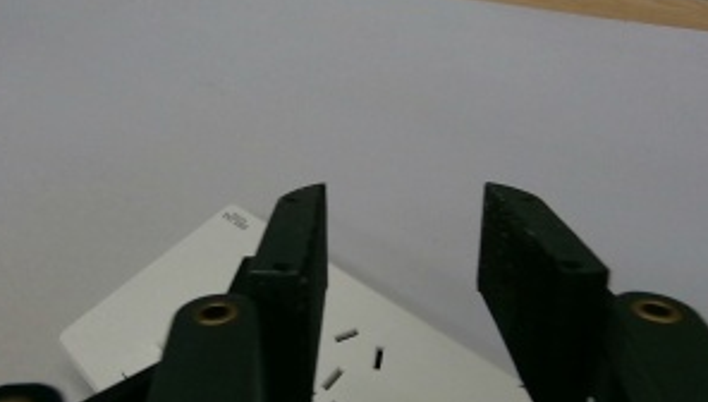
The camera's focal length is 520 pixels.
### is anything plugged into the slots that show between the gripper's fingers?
no, they're empty

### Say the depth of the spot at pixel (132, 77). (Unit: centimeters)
About 37.1 centimeters.

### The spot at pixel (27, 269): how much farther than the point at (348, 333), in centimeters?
About 7.3 centimeters.

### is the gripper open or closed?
it's open

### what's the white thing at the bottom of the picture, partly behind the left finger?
it's a flat white electrical socket panel with slots for plug pins.

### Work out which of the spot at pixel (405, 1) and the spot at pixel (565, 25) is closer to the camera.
The spot at pixel (565, 25).

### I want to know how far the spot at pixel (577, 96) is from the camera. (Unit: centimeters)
About 29.1 centimeters.

